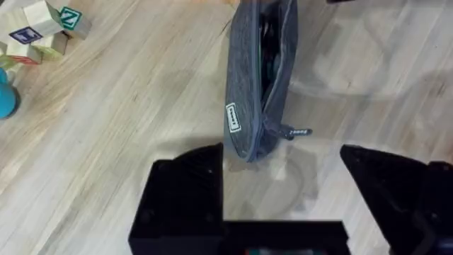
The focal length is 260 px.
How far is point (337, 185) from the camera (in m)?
0.38
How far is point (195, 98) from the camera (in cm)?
38.7
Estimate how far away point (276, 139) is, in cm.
35.7
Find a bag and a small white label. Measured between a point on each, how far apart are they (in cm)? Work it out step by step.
Bag: pixel (265, 95), depth ≈ 30.4 cm
Small white label: pixel (231, 115), depth ≈ 33.7 cm
Gap in the image plane ≈ 4.4 cm
Depth gap = 33.7 - 30.4 = 3.3 cm
Total distance = √(gap in the image plane² + depth gap²) = √(4.4² + 3.3²) = 5.5 cm
